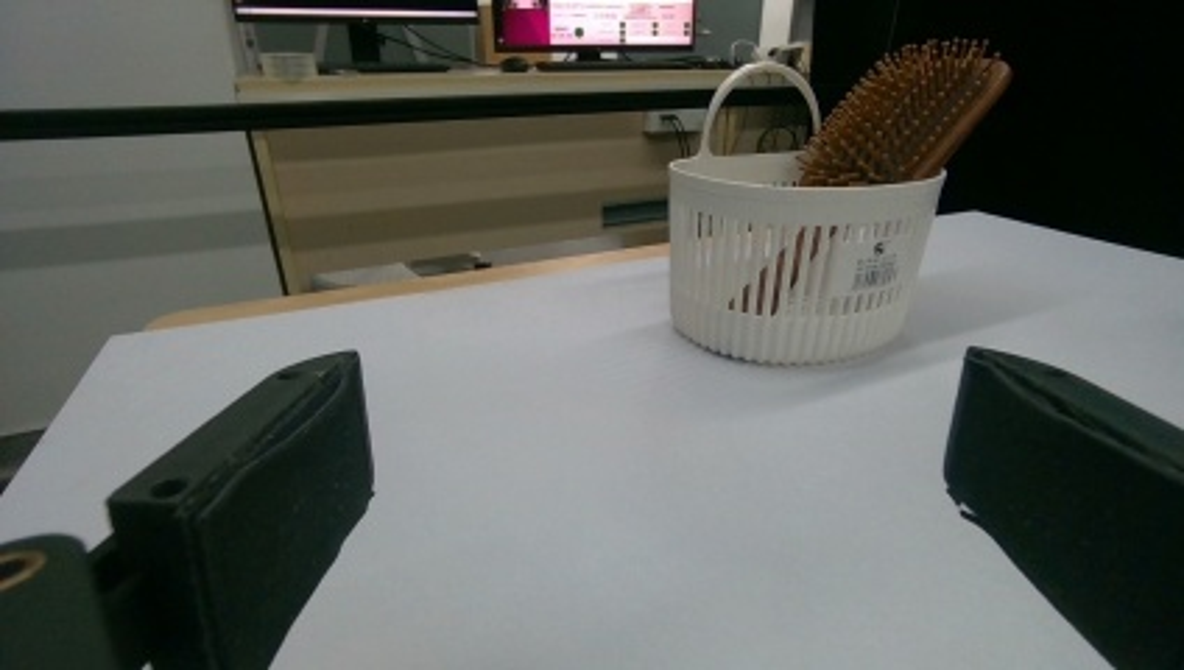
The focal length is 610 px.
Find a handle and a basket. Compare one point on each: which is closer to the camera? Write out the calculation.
Handle: at (766, 65), depth ~ 37.3 cm
Basket: at (794, 258), depth ~ 31.2 cm
Comparison: 31.2 < 37.3
Closer to the camera: basket
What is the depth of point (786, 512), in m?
0.23
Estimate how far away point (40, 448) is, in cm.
27.7
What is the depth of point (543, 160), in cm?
151.9
